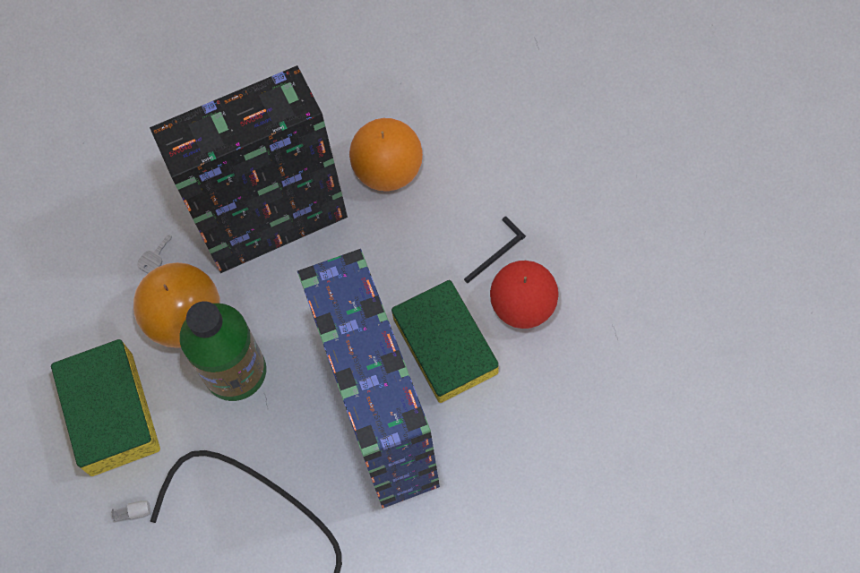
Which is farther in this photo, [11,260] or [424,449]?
[11,260]

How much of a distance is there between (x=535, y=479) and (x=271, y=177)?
14.88 inches

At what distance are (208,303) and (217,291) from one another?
0.119m

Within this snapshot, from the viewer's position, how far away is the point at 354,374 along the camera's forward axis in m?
0.978

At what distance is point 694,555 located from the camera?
1.097 metres

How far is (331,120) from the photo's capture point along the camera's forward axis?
129.9 cm

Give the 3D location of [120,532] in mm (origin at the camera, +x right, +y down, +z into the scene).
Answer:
(-293, 233, 1130)

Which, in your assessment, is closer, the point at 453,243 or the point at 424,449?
the point at 424,449

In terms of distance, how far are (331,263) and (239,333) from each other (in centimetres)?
12.8

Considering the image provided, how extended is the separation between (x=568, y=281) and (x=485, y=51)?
29.1 cm

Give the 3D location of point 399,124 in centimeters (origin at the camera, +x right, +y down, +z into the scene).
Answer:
(-3.2, -16.6, 122.1)

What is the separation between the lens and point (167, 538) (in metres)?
1.126

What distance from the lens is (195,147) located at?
1.052 m

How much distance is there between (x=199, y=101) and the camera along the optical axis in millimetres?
1316

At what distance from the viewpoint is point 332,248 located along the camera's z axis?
1.238 m

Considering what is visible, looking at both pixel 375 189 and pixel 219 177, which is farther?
pixel 375 189

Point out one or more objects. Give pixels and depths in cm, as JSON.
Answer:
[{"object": "plug", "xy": [131, 510], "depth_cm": 112.4}, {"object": "bottle", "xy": [222, 350], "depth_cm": 107.7}]

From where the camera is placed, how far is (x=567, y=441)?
114.5 centimetres
